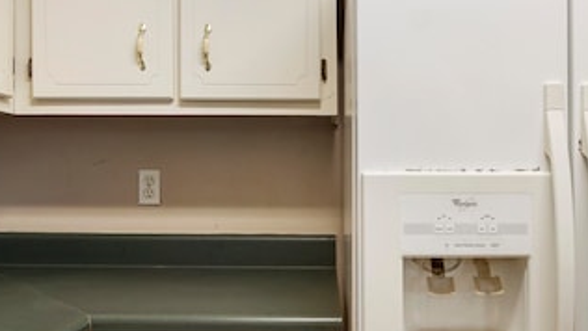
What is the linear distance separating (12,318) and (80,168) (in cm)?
70

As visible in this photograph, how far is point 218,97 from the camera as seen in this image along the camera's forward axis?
1.50 meters

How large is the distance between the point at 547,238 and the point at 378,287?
32 centimetres

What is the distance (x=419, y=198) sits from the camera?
99 cm

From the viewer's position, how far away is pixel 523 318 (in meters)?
1.01

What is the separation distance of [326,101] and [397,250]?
596 millimetres

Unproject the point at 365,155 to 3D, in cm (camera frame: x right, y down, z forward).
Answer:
(14, -2, 102)

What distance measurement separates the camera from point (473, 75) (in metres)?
1.00

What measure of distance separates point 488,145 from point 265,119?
0.91 m

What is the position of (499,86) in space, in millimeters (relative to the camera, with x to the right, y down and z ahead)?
(384, -148, 992)

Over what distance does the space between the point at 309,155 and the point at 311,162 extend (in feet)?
0.08

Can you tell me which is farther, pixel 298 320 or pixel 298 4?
pixel 298 4

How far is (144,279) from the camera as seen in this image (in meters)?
1.61

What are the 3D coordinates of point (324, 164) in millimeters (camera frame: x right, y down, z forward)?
(103, -5, 1774)

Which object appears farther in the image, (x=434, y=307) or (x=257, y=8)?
(x=257, y=8)

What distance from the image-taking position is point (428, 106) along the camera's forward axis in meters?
1.00

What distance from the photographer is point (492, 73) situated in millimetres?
994

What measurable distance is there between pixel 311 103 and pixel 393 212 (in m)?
0.58

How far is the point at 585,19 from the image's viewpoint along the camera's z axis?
3.20ft

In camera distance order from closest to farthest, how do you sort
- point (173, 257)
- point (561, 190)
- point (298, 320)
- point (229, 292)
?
point (561, 190) < point (298, 320) < point (229, 292) < point (173, 257)

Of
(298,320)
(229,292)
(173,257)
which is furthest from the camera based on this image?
(173,257)

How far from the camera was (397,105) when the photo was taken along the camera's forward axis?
1010mm

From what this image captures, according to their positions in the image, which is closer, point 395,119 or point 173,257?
point 395,119
